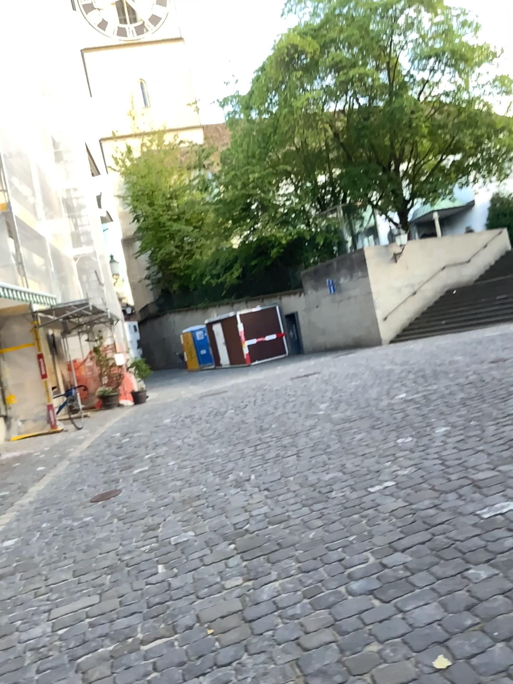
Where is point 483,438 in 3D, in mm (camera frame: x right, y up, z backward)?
(1697, -770, -4262)

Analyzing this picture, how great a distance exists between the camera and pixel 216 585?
3.01m

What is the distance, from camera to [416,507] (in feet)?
10.9

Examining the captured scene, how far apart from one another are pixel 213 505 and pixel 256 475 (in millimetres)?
588

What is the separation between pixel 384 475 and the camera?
4.03 metres

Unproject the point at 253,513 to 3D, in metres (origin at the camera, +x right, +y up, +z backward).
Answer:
(-0.01, -1.24, -3.97)

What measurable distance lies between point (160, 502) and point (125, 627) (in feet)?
6.51

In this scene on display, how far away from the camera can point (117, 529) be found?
4.35 meters

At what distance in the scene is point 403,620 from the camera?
227 cm

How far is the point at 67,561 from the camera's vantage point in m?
3.94

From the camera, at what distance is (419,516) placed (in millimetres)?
3215

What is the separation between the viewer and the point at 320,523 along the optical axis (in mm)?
3488

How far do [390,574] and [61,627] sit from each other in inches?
67.8

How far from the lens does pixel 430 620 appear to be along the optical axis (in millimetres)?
2227

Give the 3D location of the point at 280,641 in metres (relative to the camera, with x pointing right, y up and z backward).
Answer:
(0.10, -1.26, -2.35)
